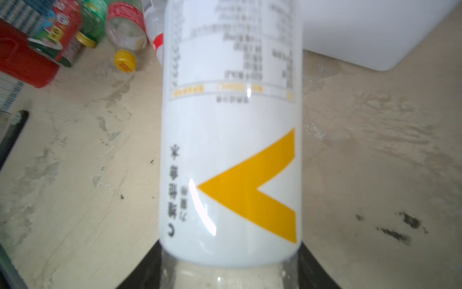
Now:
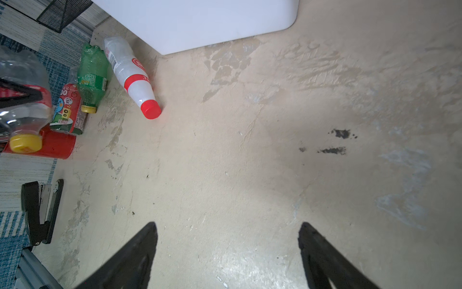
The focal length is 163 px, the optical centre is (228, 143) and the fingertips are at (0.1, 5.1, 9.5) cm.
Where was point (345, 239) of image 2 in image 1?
out of view
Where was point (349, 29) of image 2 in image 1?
[454, 108]
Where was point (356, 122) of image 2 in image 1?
[431, 216]
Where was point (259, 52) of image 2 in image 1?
[337, 81]
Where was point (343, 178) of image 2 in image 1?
[398, 269]
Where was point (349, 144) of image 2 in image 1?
[416, 235]
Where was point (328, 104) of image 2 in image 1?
[405, 182]
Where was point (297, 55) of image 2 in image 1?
[383, 108]
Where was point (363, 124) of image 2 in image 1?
[438, 221]
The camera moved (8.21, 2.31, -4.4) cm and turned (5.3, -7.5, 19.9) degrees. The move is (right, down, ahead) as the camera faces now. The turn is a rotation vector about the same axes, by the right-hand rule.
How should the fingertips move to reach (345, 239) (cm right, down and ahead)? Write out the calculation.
Same point in image 1: out of view, so can't triangulate
Estimated depth ≈ 14.5 cm
Right of the camera ≈ 10.5 cm
Down from the camera ≈ 8.0 cm
Offset = (right, down, depth) − fingertips = (10.5, 8.0, 14.5) − (0.1, 5.1, 9.5) = (10.4, 2.9, 5.0) cm
Between the fingers? no
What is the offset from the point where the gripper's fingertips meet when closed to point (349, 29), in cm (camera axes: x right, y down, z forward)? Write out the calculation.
Same point in image 1: (454, 108)
Lens distortion: small
Corrected for the turn = (454, 108) rotated by (-5.3, 7.5, -19.9) degrees = (488, 27)
Parallax in x = 488 − 349 = 139 px
Pixels from centre = 488 − 228 = 260 px
Depth = (focal length × move right − pixels from centre × move ahead) / parallax = (163 × 8.21 − 260 × (-4.4)) / 139 = (1338.23 − (-1144)) / 139 = 2482.23 / 139 = 17.9 cm
Right of the camera ≈ 13.4 cm
Down from the camera ≈ -11.8 cm
Offset = (right, down, depth) − fingertips = (13.4, -11.8, 17.9) − (0.1, 5.1, 9.5) = (13.3, -16.9, 8.4) cm
Between the fingers? no
